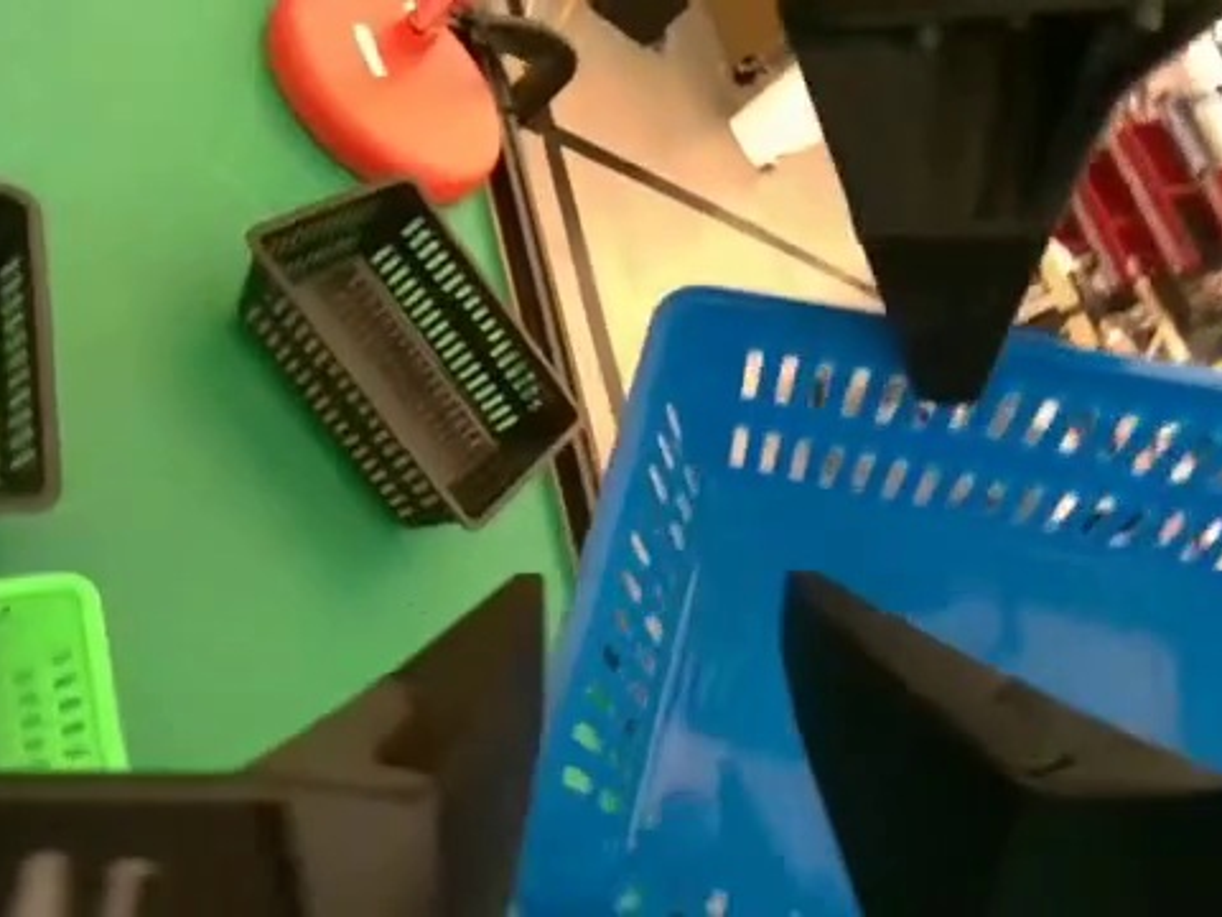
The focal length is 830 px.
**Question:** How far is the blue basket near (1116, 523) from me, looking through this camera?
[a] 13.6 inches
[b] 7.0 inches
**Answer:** b

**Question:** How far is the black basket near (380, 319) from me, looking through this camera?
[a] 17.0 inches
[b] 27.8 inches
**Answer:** a

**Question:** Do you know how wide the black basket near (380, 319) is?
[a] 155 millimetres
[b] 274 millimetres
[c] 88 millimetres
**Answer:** a

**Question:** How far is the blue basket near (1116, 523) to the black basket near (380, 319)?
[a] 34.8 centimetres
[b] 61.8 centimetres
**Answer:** a

